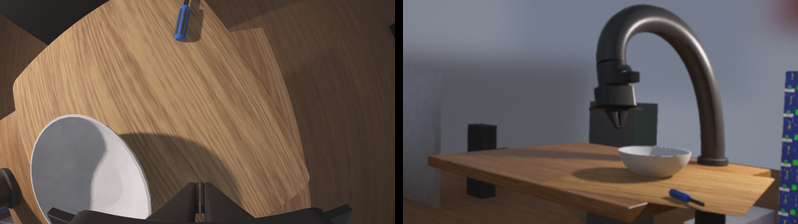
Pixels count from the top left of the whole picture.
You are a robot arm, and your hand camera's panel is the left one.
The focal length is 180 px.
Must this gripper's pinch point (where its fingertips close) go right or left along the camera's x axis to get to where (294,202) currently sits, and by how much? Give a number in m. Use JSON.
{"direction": "right", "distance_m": 0.144}

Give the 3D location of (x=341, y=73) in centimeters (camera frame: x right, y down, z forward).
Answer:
(104.7, -28.0, 96.2)

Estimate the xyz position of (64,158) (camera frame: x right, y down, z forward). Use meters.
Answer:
(-0.192, 0.067, 0.198)

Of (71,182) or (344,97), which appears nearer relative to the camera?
(71,182)

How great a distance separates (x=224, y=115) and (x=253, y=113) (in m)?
0.041

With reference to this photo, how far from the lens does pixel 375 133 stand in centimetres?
92.0

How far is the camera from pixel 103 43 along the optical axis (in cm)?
23.3

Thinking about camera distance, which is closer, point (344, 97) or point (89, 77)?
point (89, 77)

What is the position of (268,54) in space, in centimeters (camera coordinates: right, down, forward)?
(10.4, -8.5, 23.5)

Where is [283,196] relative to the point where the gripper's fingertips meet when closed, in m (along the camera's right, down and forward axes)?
(0.123, 0.078, 0.114)

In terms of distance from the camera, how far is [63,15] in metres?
0.410

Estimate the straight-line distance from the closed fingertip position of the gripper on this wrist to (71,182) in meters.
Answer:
0.224

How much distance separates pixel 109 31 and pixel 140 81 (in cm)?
10.8

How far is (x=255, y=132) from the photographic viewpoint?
0.730 ft

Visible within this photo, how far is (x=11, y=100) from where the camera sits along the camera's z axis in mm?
899

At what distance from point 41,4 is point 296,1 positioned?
1520 mm

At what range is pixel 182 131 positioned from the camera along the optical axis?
22.1 cm

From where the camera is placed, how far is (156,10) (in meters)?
0.240

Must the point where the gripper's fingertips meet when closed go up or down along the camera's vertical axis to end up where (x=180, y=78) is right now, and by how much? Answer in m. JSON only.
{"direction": "up", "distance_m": 0.088}

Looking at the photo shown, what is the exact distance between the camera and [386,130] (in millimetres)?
924

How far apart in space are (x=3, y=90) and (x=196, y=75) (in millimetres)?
1947

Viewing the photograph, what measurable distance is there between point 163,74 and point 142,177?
5.28 inches

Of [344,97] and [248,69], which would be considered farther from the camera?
[344,97]

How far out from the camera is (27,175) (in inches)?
8.12

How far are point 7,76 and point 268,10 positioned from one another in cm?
227.7
